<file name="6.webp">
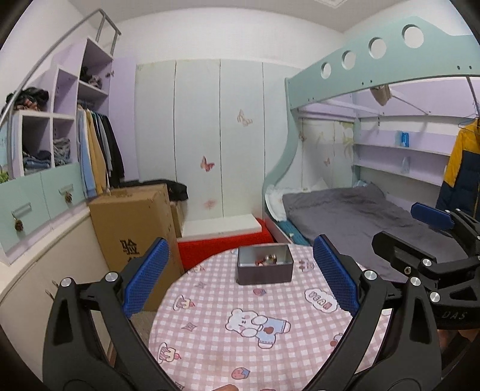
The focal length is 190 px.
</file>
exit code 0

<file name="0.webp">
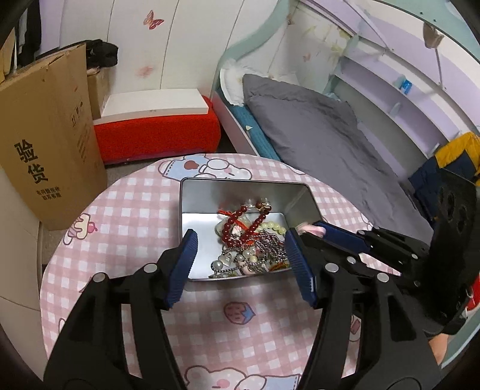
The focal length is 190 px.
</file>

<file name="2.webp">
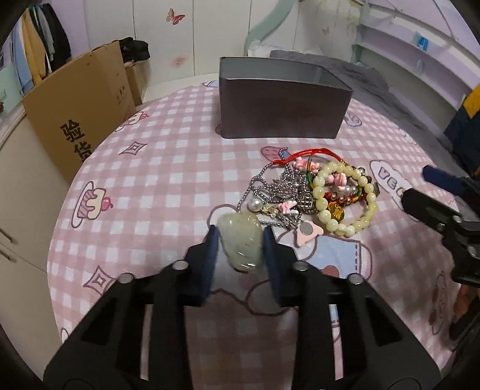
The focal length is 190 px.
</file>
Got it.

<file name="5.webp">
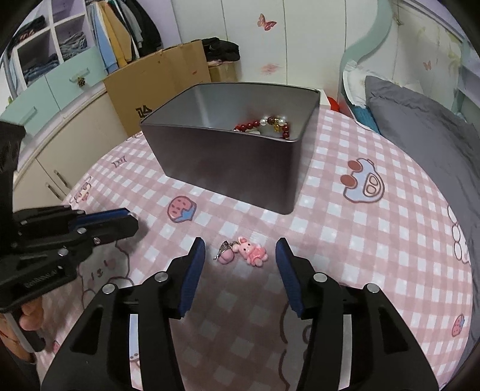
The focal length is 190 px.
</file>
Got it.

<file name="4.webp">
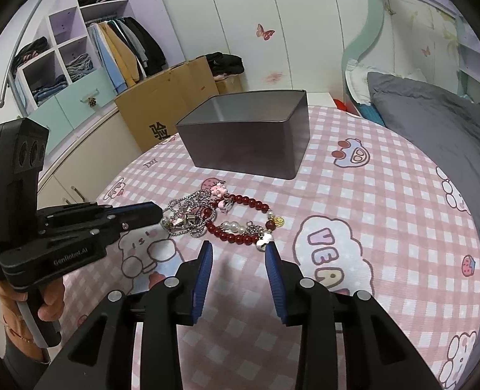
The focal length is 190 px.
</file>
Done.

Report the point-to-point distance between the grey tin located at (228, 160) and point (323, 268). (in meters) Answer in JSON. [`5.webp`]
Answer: {"estimate_m": 0.10}
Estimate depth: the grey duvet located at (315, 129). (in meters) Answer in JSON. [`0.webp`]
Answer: {"estimate_m": 0.96}
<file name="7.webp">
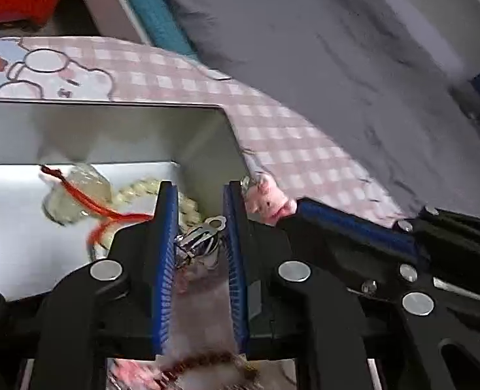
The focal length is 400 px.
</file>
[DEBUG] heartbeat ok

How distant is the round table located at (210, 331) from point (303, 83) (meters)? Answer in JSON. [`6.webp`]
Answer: {"estimate_m": 1.55}
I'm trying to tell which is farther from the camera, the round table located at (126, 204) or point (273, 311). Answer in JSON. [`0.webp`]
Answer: {"estimate": "round table located at (126, 204)"}
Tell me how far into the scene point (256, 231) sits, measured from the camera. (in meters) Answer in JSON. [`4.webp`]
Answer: {"estimate_m": 0.16}
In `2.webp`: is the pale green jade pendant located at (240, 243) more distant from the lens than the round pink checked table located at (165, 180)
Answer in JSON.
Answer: {"estimate": false}
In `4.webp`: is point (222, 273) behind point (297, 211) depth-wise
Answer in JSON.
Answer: {"estimate": false}
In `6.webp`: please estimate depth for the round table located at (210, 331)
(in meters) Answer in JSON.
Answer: {"estimate_m": 0.29}
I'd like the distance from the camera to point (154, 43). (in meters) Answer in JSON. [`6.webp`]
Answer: {"estimate_m": 1.20}
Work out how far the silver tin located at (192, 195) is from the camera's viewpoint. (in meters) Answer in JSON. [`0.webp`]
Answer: {"estimate_m": 0.18}
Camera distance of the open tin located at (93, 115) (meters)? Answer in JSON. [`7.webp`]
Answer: {"estimate_m": 0.19}
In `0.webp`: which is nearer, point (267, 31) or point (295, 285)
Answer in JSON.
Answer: {"estimate": "point (295, 285)"}
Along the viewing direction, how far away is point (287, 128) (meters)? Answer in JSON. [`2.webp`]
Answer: {"estimate_m": 0.19}
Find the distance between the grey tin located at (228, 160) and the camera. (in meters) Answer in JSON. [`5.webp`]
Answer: {"estimate_m": 0.12}
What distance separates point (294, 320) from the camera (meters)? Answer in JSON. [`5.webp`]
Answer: {"estimate_m": 0.09}
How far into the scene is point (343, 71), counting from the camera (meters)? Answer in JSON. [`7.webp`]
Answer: {"estimate_m": 0.90}
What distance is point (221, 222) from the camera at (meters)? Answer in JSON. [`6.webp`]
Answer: {"estimate_m": 1.58}
